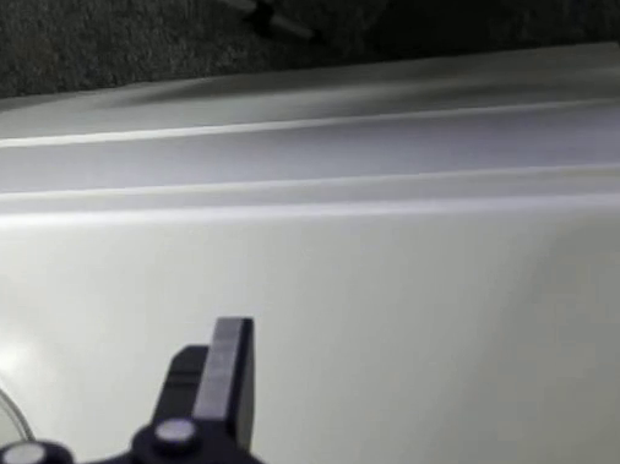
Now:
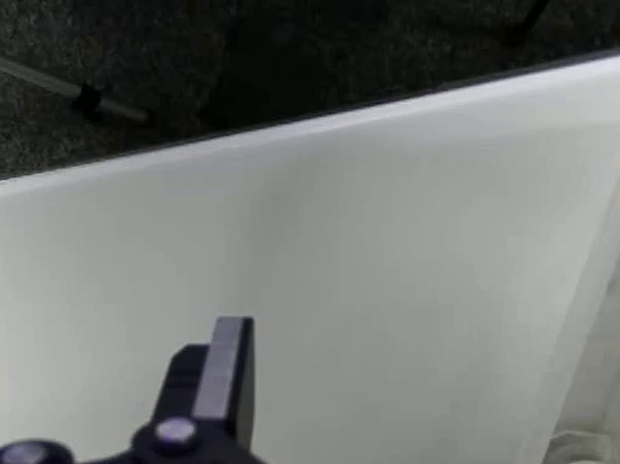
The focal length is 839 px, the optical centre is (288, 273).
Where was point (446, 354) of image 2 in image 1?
out of view
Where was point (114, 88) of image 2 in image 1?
[283, 2]
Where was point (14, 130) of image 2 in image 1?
[181, 33]
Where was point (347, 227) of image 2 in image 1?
[612, 287]
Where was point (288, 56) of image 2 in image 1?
out of view
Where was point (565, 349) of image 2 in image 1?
out of view
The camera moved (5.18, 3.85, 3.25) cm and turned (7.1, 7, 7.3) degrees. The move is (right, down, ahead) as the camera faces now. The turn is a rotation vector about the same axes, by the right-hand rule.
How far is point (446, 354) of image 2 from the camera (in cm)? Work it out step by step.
Same point in image 1: out of view, so can't triangulate
Estimated depth ≈ 23.0 cm
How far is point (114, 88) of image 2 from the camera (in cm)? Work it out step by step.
Same point in image 1: (283, 2)
Lens distortion: small
Without the rotation = (283, 2) rotated by (-7.1, -7, -7.3) degrees = (155, 120)
Parallax in x = 155 - 114 = 41 px
Pixels from centre = 155 - 288 = -133 px
Depth = (focal length * move right - pixels from centre * move ahead) / parallax = (839 * 5.18 - (-133) * 3.25) / 41 = (4346.02 - (-432.25)) / 41 = 4778.27 / 41 = 116.5 cm
